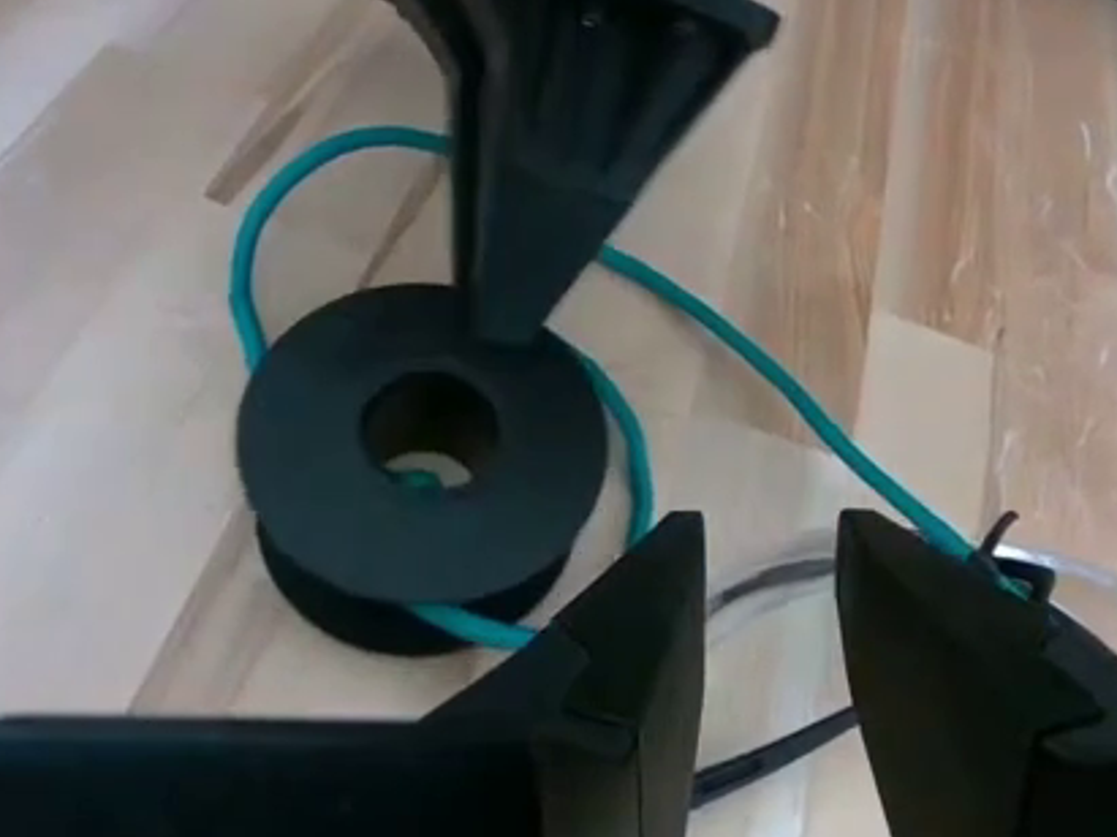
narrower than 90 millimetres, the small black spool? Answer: yes
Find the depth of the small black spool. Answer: approximately 166 millimetres
